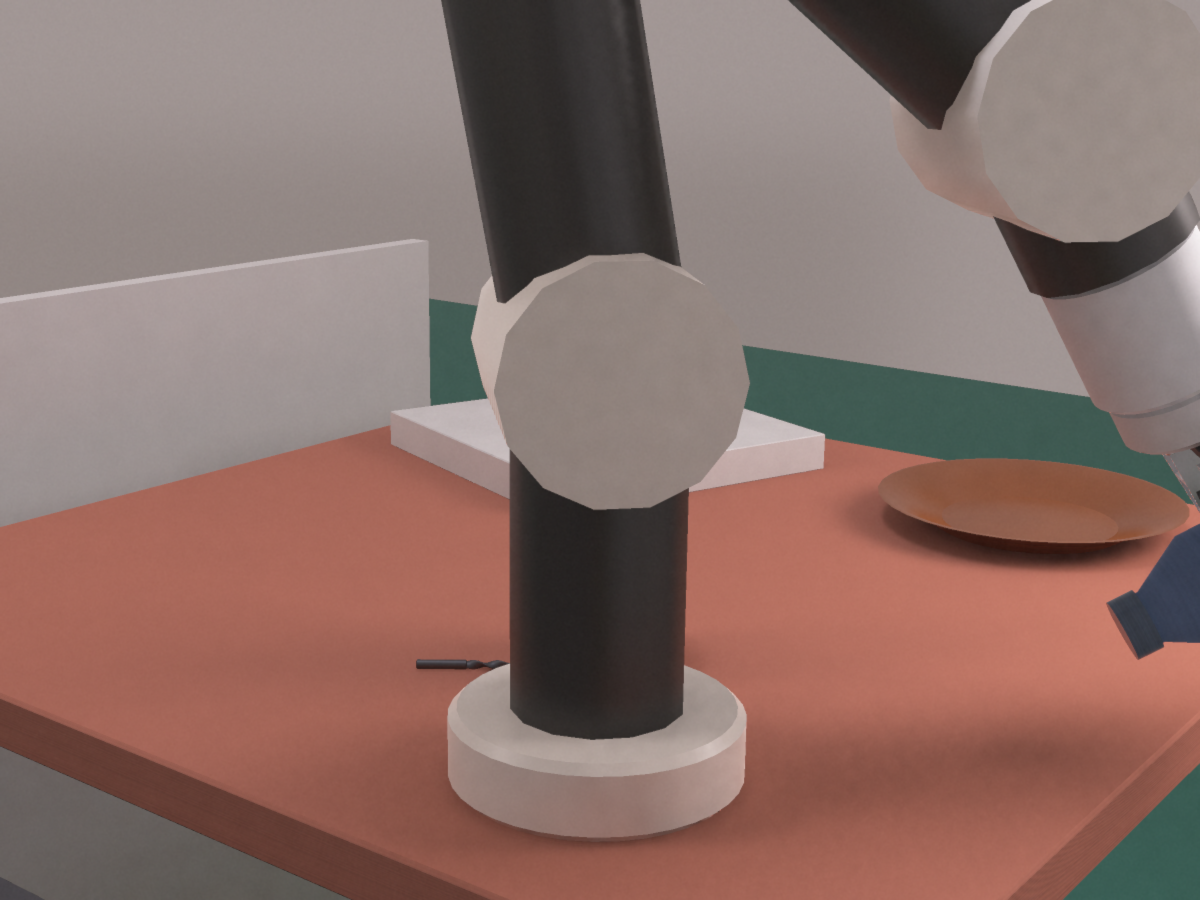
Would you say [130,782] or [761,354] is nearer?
[130,782]

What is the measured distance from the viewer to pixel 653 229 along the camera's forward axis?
2.256 feet

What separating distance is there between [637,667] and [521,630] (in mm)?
52

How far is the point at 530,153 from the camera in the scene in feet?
2.19

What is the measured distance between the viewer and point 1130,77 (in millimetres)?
674

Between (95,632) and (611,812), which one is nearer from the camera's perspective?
(611,812)

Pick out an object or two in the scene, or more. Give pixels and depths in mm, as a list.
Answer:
- plate (1033, 504): 1192 mm

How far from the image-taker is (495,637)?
94.1 cm

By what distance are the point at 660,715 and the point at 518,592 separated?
0.263ft

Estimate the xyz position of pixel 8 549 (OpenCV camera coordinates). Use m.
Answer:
(-0.369, 0.062, 1.079)

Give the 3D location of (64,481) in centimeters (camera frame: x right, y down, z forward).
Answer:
(-41.1, 2.4, 133.0)

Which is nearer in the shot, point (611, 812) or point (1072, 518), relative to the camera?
point (611, 812)

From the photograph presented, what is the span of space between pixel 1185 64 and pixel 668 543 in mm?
279

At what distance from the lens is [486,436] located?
1.26 m

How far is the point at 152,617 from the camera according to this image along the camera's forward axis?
3.165ft

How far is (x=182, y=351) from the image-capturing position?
4.600 feet

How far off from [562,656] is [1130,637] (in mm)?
268

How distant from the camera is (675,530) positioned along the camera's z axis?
28.47 inches
